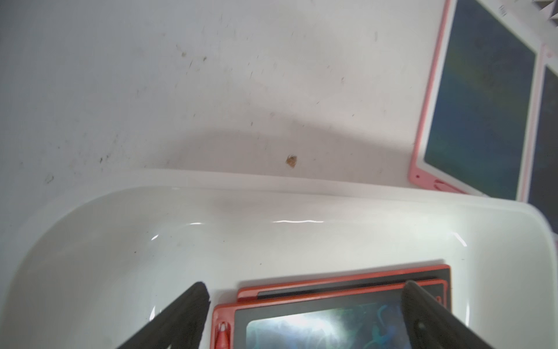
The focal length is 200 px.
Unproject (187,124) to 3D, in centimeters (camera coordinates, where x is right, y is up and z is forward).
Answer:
(-8.1, 4.2, 16.0)

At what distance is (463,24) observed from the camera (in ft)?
0.827

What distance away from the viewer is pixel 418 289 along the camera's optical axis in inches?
3.34

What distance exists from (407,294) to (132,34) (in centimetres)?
24.1

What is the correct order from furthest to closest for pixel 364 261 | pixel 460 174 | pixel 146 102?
pixel 460 174, pixel 364 261, pixel 146 102

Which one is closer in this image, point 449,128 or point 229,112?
point 229,112

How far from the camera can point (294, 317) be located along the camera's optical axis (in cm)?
16.0

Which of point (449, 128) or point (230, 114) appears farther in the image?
point (449, 128)

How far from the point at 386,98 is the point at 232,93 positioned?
16.7 centimetres

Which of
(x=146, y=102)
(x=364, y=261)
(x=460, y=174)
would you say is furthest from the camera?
(x=460, y=174)

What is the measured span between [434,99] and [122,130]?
0.318 meters

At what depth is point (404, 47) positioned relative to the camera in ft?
0.757

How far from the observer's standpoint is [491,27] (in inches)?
10.46

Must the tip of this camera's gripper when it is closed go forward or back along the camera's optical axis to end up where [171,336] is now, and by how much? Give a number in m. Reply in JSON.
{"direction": "back", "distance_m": 0.030}

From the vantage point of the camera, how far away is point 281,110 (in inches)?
7.27

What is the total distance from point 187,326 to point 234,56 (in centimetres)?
18.6

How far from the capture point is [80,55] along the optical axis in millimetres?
142

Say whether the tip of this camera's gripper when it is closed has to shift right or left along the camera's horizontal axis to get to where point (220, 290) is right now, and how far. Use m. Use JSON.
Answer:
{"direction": "left", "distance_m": 0.052}

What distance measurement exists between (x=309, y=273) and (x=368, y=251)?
6.4 cm

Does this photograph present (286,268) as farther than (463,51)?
No

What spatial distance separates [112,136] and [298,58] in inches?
6.70

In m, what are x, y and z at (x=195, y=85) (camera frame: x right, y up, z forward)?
(-0.077, 0.074, 0.164)

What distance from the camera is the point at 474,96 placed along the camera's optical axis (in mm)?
251

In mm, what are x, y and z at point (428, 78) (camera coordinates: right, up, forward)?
(174, 116, 239)

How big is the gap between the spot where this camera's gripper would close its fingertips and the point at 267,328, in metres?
0.085

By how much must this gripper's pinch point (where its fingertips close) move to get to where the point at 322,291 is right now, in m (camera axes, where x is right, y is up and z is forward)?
(0.031, -0.041, 0.075)

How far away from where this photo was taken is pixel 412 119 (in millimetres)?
227
